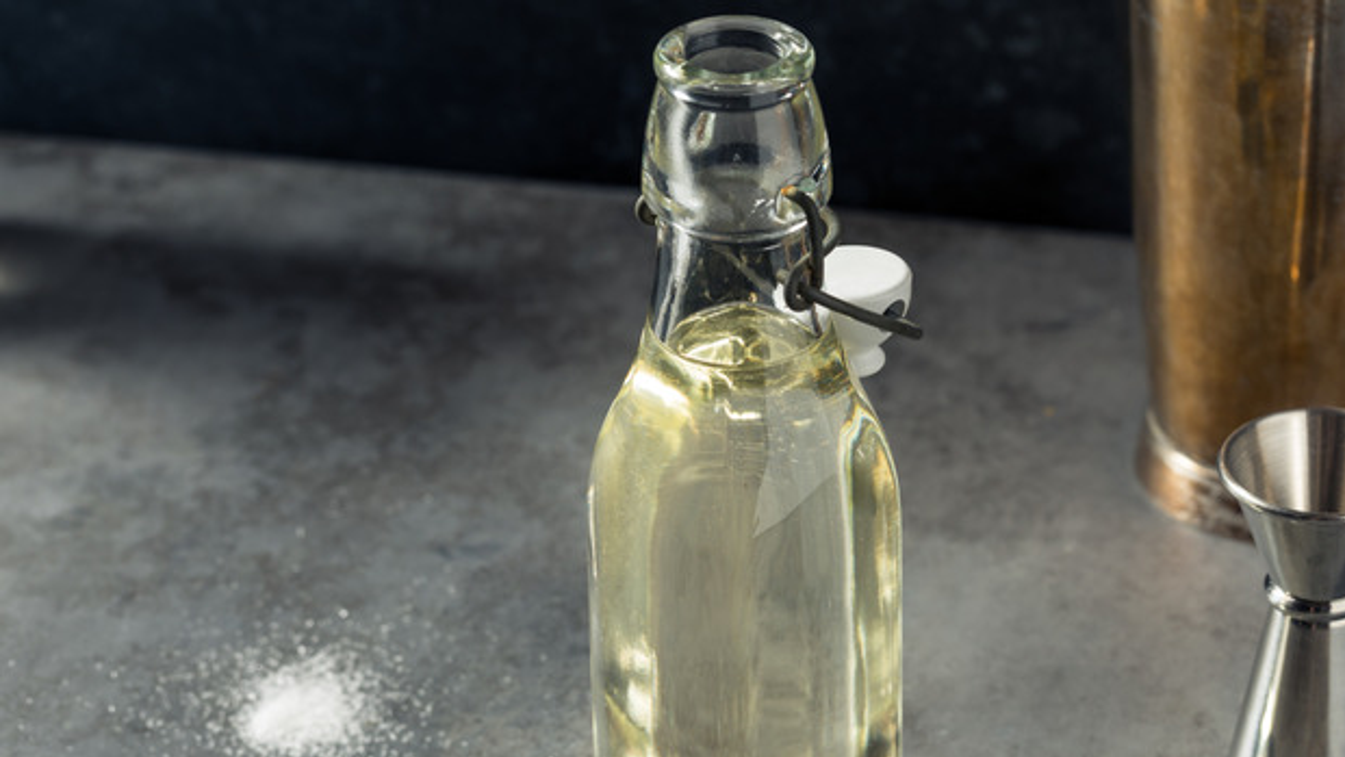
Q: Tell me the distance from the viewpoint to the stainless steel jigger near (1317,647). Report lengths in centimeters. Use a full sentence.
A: Relative to the camera, the stainless steel jigger near (1317,647) sits at a depth of 67.1 centimetres.
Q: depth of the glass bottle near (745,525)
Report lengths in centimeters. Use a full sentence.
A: The z-distance from the camera to the glass bottle near (745,525) is 62.8 centimetres.
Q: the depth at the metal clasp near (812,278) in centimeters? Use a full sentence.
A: In camera coordinates, the metal clasp near (812,278) has a depth of 61.4 centimetres.
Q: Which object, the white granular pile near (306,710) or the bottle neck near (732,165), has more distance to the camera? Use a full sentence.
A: Between the white granular pile near (306,710) and the bottle neck near (732,165), the one lying at greater depth is the white granular pile.
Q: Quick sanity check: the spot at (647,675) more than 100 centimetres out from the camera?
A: no
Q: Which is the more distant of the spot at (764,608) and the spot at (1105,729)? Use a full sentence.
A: Comparing the spot at (764,608) with the spot at (1105,729), the object at greater depth is the spot at (1105,729).
